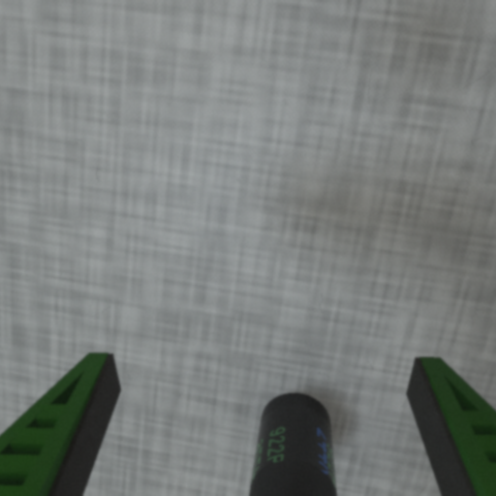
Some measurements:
> Looking at this frame, should the TCP go left to align with the bottle located at <293, 448>? Write 1 for yes and 0 for no.
0
> Where is point <149, 56> left-right relative to the gripper fingers, and how far (inches)?
Left by 2.8 in.
> Is point <254, 390> less than 4 in from the gripper's fingertips? Write 1 for yes and 0 for no.
0
> In the wrist image, what vertical offset does point <149, 56> have from the end effector's pointing axis (inches)?
Up by 1.8 in.
> What is the projected distance from the fingertips to the bottle located at <293, 448> along the approach direction (inches)?
3.5 in.
